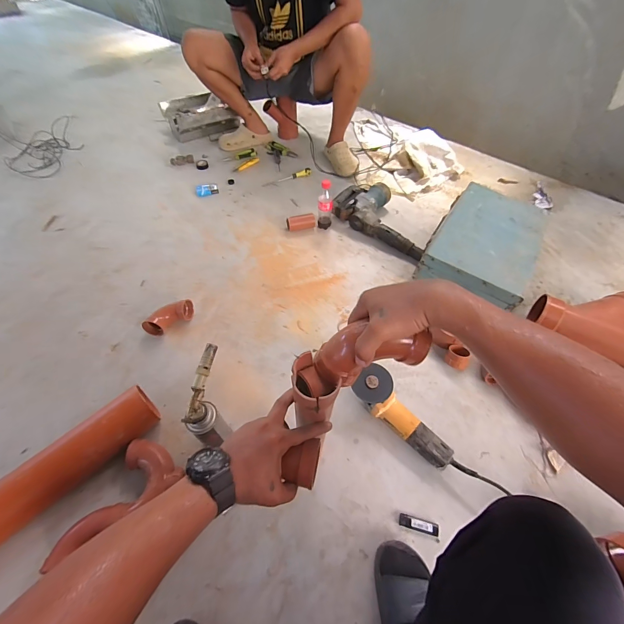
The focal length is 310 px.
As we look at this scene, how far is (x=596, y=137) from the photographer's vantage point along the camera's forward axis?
136.2 centimetres

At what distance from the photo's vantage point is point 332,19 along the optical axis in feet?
3.692

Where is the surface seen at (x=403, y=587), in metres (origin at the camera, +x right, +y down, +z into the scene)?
(0.160, 0.482, 0.544)

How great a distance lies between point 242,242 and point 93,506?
85.5cm

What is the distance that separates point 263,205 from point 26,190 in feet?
3.097

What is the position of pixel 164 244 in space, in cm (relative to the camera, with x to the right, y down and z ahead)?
(-52.9, -24.2, 111.9)

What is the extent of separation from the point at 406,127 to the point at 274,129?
27.70 inches

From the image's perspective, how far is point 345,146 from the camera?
1441 mm

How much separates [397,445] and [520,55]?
1816mm

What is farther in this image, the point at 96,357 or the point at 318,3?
the point at 318,3

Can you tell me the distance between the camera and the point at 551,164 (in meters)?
1.502

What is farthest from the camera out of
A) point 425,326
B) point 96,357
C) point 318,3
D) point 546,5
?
point 546,5

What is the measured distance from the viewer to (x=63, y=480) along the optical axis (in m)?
0.640

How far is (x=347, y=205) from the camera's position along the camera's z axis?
3.921ft

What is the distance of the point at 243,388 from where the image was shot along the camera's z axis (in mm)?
806

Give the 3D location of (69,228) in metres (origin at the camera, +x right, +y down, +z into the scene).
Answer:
(-0.887, -0.306, 1.139)

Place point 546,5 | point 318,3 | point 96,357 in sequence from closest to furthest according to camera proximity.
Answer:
point 96,357 → point 318,3 → point 546,5

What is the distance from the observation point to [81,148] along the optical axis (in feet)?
4.834

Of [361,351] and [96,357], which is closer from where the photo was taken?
[361,351]

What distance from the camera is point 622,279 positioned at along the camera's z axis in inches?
39.58

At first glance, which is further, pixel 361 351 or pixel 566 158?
pixel 566 158

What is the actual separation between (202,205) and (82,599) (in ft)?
4.038

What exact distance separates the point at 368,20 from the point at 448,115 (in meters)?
0.669
